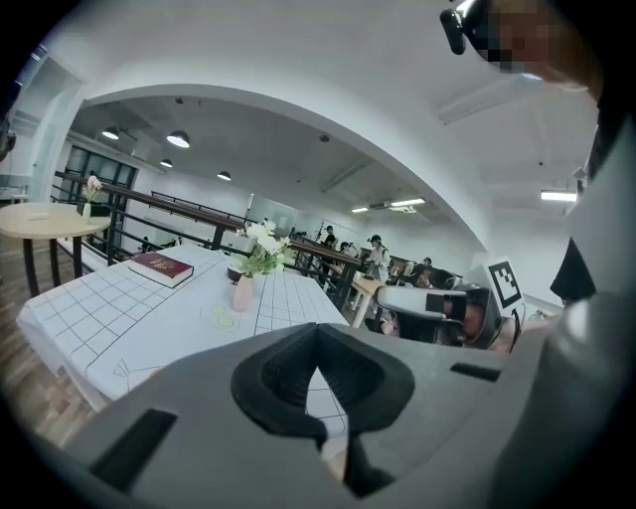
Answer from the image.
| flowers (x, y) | [262, 245] |
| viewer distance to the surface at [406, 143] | 1.39 metres |
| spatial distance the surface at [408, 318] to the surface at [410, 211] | 4.83 metres |
